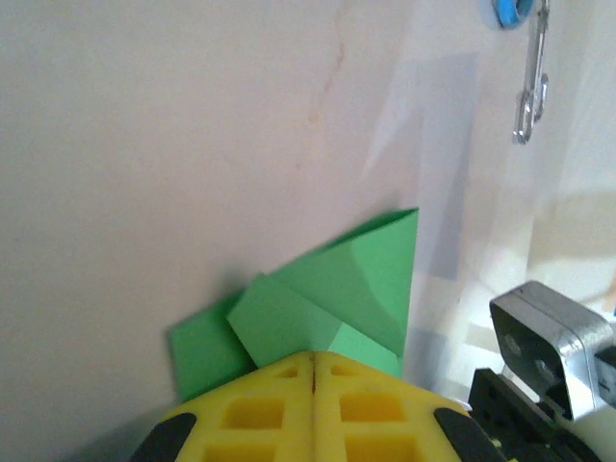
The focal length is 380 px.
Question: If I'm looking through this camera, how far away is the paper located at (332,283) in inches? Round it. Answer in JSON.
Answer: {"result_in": 4}

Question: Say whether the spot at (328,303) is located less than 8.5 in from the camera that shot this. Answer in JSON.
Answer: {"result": true}

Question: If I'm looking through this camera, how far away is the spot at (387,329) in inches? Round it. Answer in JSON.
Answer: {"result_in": 5}

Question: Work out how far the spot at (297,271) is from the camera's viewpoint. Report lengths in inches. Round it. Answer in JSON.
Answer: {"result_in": 4}

